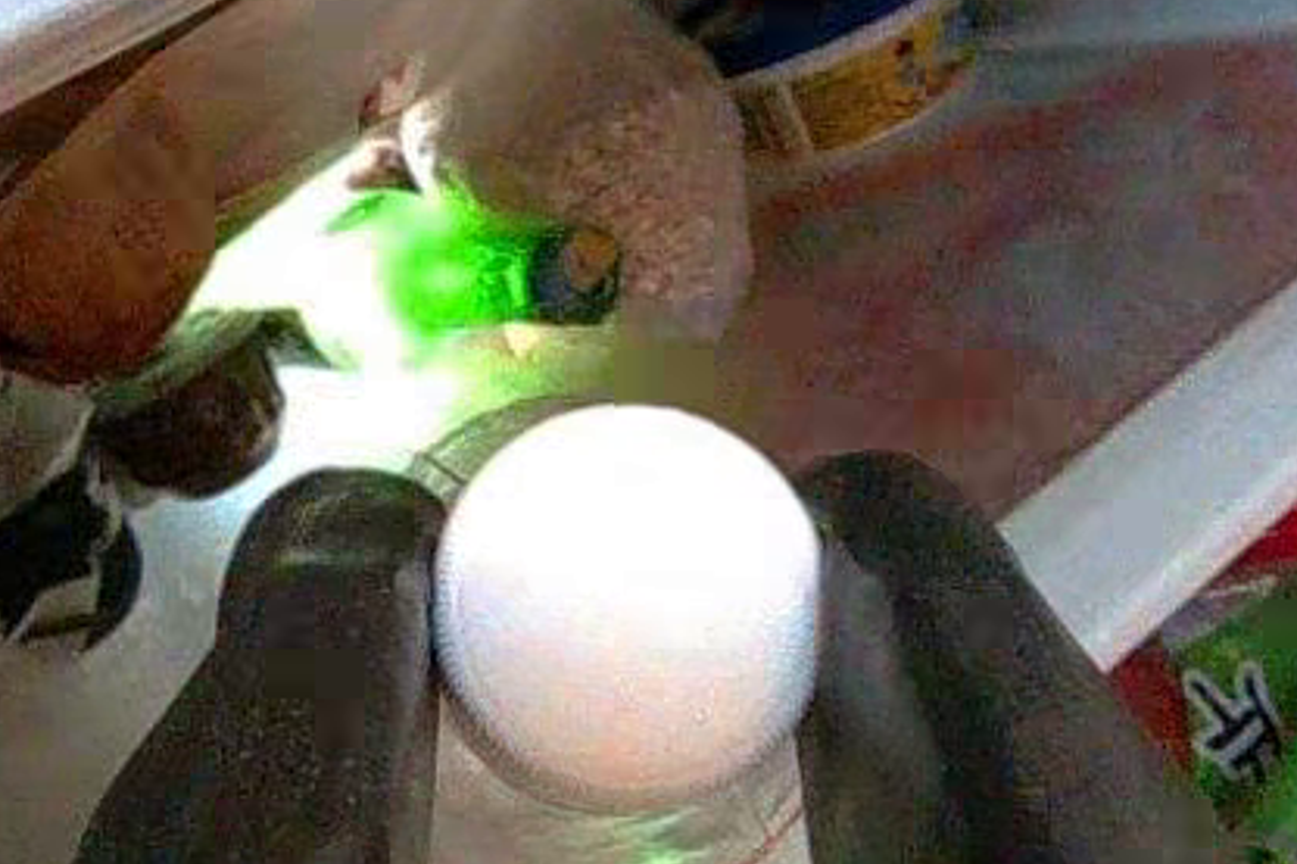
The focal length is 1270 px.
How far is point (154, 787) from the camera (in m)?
0.066
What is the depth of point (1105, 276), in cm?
29.6
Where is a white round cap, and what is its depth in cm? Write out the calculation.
Location: (628, 556)
Endpoints: (626, 407), (626, 806)
Apparent size = 806 - 407 = 399 px
Actual size: about 2.8 cm
Depth = focal length * actual size / apparent size = 1270 * 2.8 / 399 = 8.9 cm
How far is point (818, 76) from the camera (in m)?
0.420
